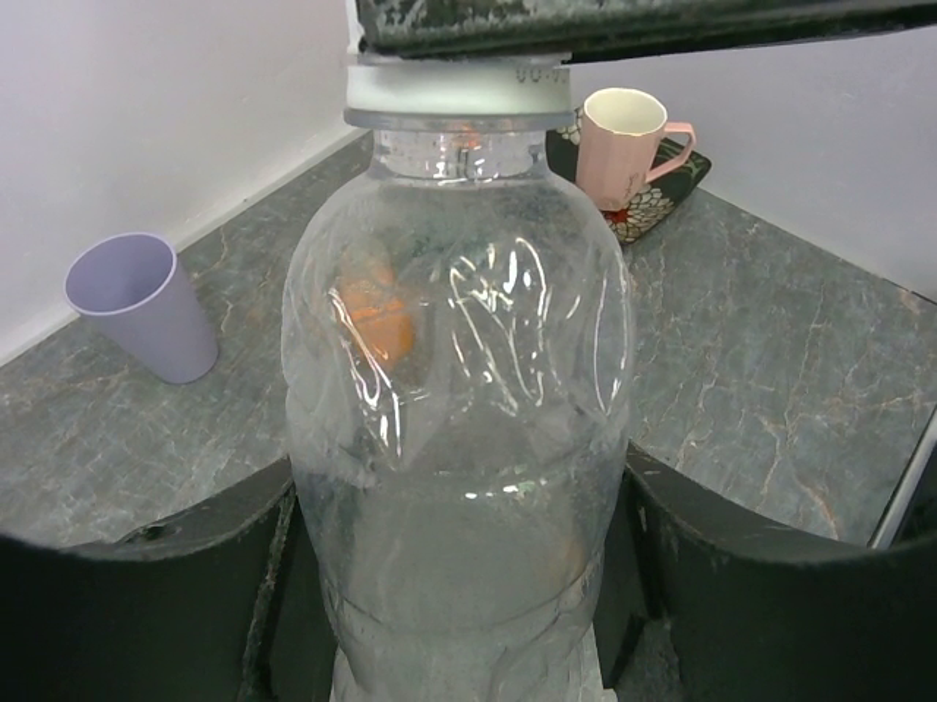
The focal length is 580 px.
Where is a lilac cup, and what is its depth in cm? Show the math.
Pixel: (128, 284)
Edge pixels: (90, 248), (214, 360)
Apparent span = sqrt((214 - 90)^2 + (360 - 248)^2) = 167 px
Real span: about 13.9 cm
Distance = focal length * real span / apparent span = 580 * 13.9 / 167 = 48.3 cm
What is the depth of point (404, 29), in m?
0.063
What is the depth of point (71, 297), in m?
0.442
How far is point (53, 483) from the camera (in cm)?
49.1
